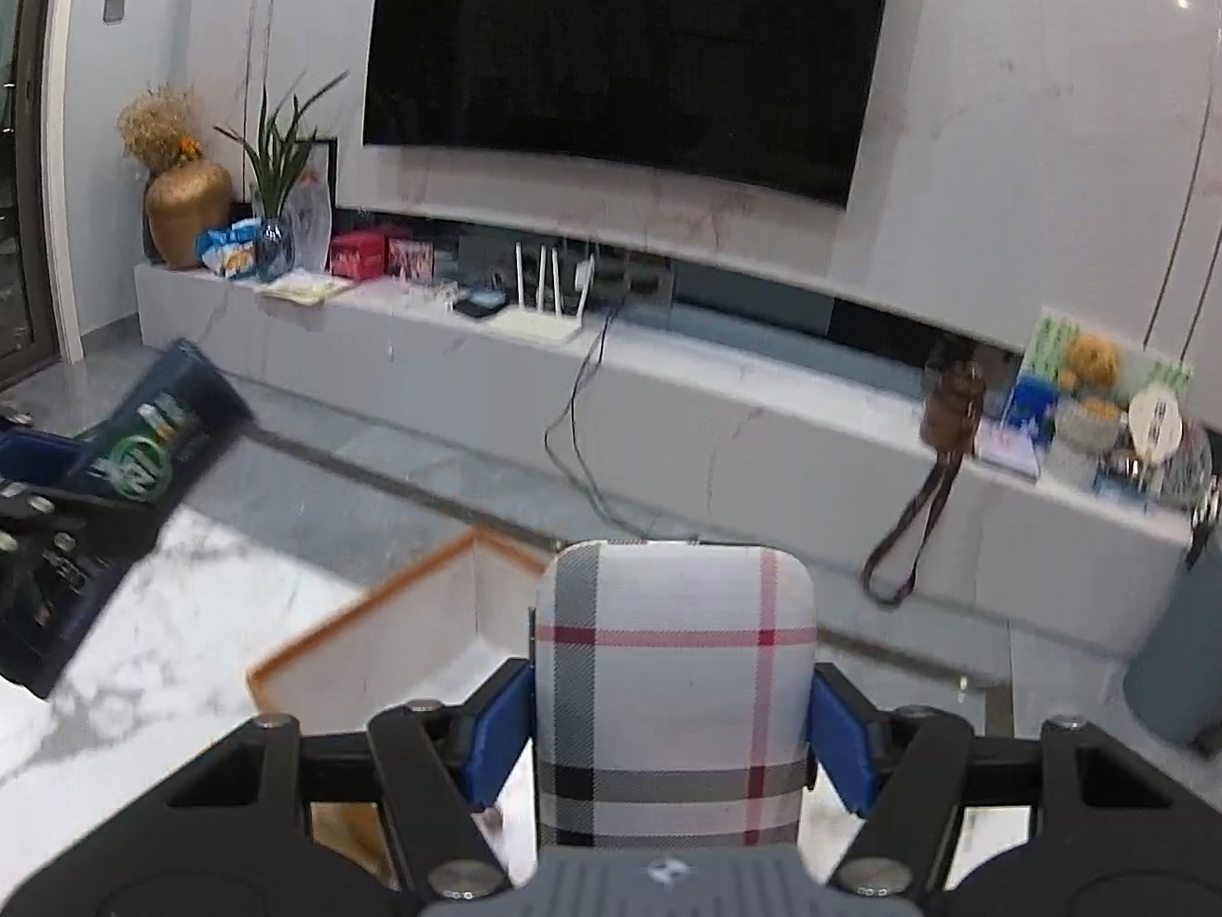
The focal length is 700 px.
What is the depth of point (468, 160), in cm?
150.0
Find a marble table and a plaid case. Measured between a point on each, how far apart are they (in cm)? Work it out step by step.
Marble table: at (107, 704), depth ≈ 41.3 cm
Plaid case: at (675, 686), depth ≈ 12.2 cm
Gap across the image ≈ 47.7 cm
Depth gap = 41.3 - 12.2 = 29.1 cm
Total distance = sqrt(gap across the image^2 + depth gap^2) = sqrt(47.7^2 + 29.1^2) = 55.9 cm
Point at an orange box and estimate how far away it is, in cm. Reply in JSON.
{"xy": [386, 630], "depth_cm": 45.2}
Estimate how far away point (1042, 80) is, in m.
1.019
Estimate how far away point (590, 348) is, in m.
1.412
